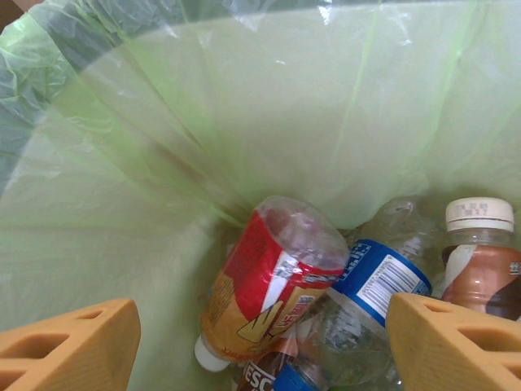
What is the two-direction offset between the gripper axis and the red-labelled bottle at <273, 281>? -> 0.007m to the right / 0.047m down
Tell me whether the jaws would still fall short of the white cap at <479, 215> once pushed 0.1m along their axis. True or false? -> false
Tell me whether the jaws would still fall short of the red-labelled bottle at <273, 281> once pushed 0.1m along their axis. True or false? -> false
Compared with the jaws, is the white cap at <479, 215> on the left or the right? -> right
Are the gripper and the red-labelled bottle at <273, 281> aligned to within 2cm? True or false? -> false
